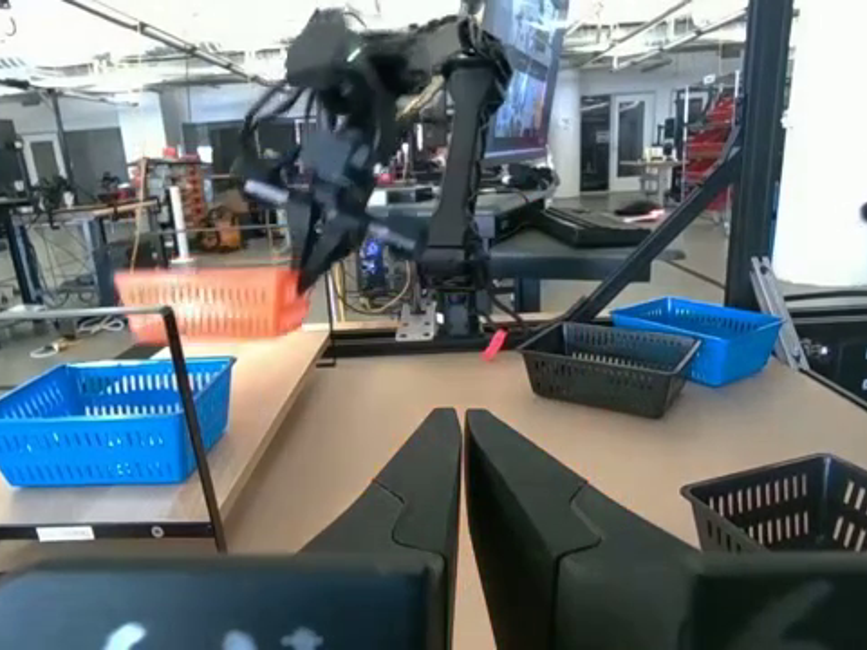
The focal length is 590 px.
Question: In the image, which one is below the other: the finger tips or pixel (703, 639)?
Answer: pixel (703, 639)

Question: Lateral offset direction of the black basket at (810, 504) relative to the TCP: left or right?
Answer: right

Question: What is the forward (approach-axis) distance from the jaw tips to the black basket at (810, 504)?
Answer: 21.1 cm

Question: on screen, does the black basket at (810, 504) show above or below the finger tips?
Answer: below

